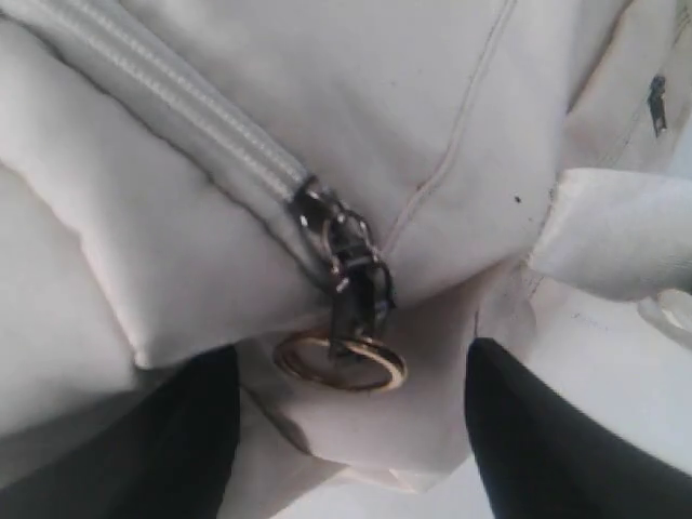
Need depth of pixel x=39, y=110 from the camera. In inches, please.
3.1
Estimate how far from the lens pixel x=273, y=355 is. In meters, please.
0.114
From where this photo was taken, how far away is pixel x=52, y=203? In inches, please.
3.3
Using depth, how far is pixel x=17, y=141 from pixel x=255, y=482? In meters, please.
0.085
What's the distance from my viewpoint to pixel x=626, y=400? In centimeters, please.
28.8
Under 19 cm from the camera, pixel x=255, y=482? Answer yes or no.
yes
